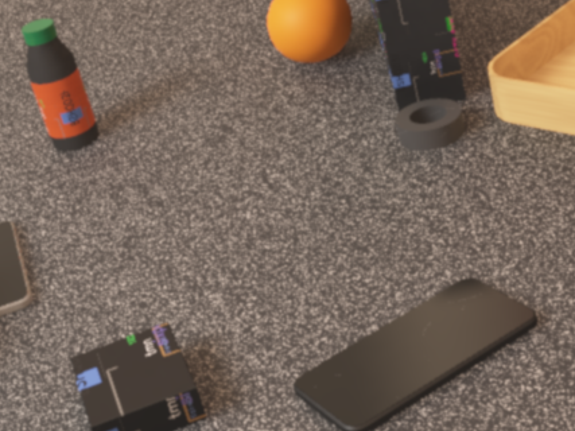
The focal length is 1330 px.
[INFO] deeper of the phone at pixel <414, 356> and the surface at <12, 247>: the surface at <12, 247>
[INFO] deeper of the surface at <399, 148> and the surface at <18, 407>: the surface at <399, 148>
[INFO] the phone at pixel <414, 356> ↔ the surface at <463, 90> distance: 37.3 cm
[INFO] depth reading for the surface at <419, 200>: 104.1 cm
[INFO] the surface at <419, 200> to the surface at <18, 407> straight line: 34.4 cm
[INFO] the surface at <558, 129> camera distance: 108.3 cm
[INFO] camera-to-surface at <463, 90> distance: 116.4 cm
